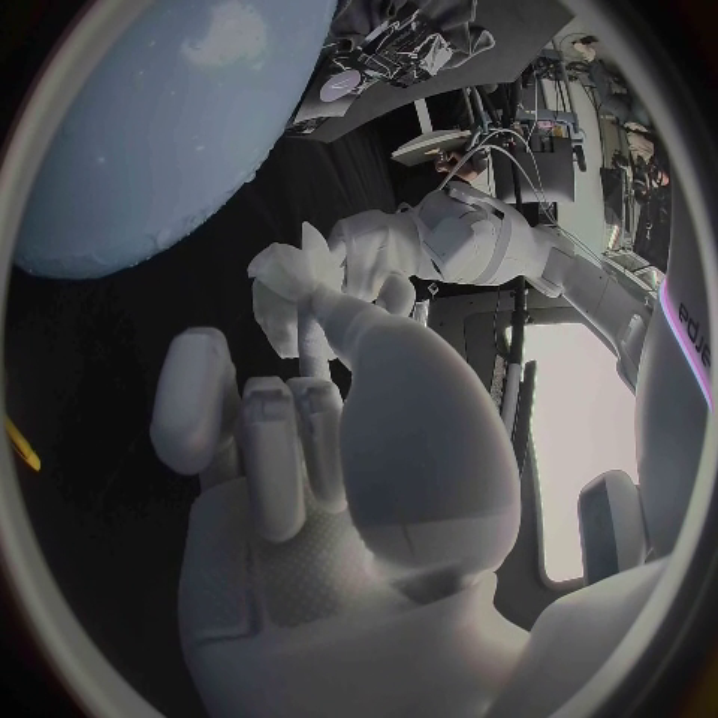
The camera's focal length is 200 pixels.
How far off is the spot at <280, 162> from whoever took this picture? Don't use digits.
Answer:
Twenty-eight inches.
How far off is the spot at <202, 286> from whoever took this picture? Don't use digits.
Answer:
Nineteen inches.
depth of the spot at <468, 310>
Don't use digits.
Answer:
Ninety-seven inches.
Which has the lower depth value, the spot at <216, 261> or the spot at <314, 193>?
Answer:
The spot at <216, 261>.
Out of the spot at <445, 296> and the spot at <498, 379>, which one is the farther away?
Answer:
The spot at <445, 296>.
